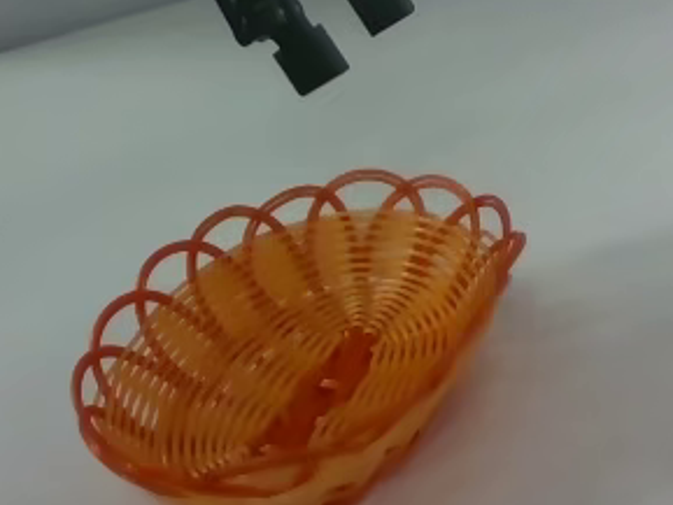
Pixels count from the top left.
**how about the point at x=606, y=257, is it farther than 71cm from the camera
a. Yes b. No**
b

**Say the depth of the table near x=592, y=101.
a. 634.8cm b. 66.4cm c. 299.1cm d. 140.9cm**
b

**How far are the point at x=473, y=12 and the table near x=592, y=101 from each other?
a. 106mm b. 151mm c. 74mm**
b

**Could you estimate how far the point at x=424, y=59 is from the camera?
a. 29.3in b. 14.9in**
a

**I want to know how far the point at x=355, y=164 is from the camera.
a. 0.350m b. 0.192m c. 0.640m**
c

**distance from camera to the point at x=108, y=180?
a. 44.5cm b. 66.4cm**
b

